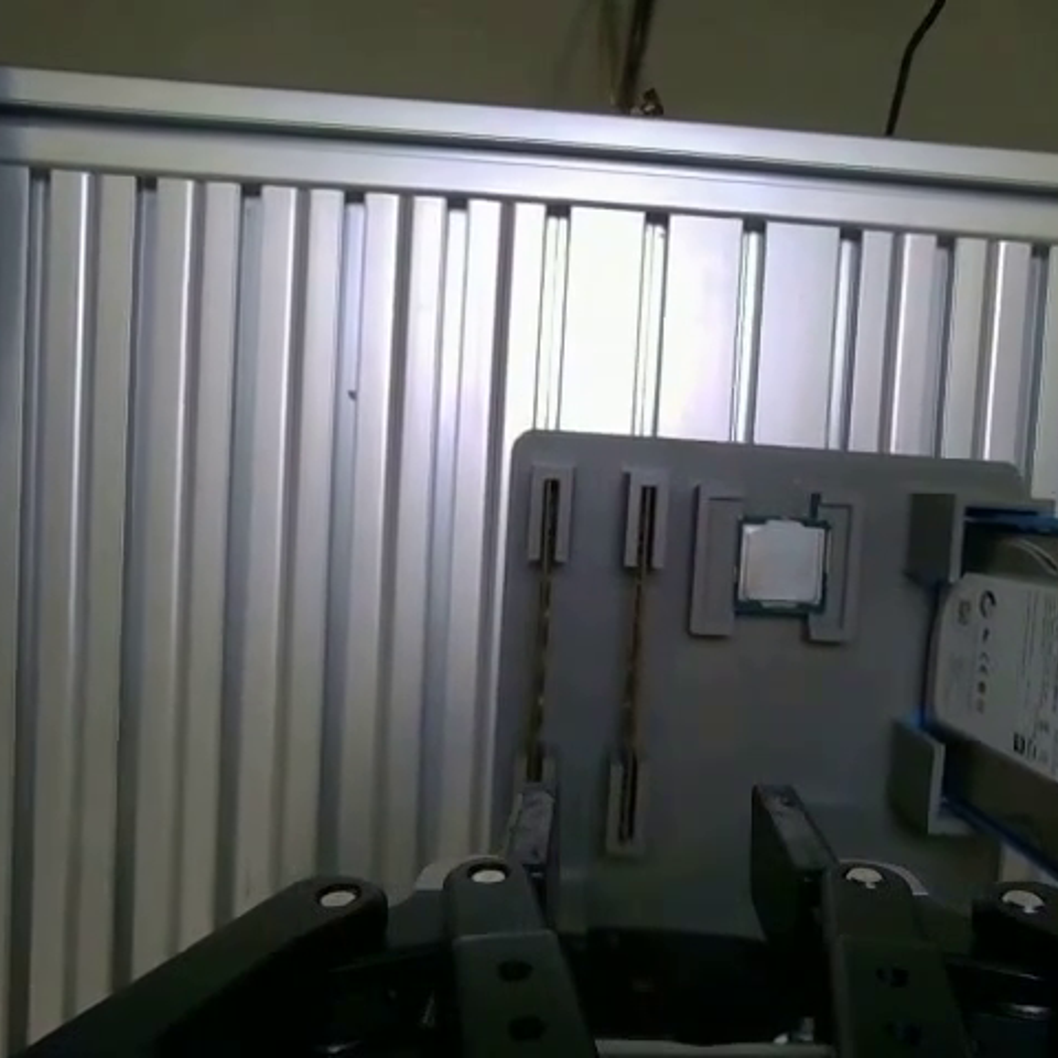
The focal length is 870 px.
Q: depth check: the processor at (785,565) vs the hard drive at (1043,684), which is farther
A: processor
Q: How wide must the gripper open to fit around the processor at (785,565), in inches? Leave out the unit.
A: 1.3
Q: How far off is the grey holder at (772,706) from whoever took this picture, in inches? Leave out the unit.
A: 13.7
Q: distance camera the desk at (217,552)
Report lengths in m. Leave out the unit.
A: 0.342
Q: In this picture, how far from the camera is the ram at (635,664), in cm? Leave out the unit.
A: 34.0
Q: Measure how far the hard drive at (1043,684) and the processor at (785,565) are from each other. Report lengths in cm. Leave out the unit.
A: 9.9
